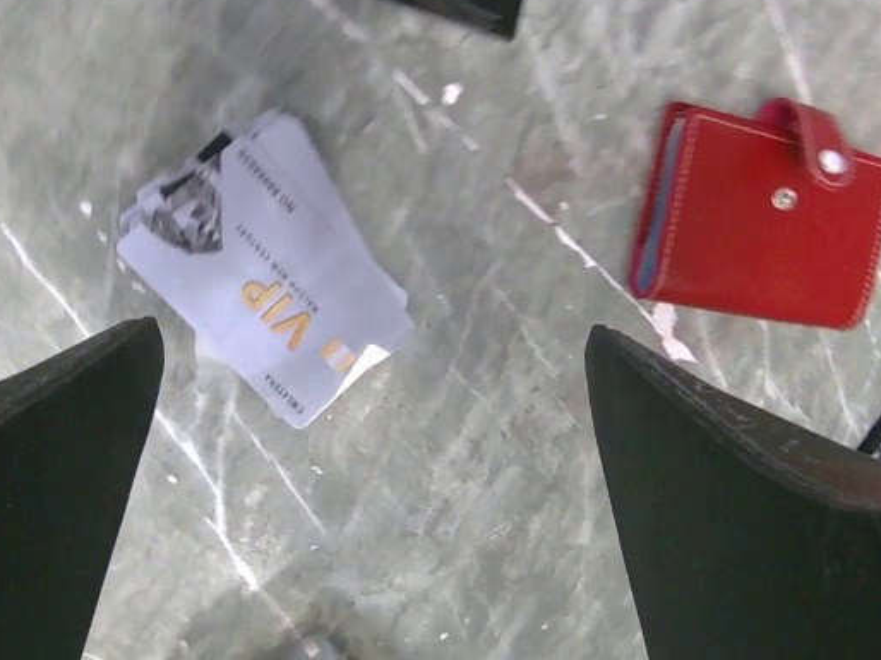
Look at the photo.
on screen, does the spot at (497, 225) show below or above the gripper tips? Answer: above
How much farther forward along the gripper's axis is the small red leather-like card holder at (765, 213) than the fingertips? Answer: 114 mm
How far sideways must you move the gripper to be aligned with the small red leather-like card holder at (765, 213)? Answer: 146 mm right
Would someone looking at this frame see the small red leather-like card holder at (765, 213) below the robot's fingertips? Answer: no
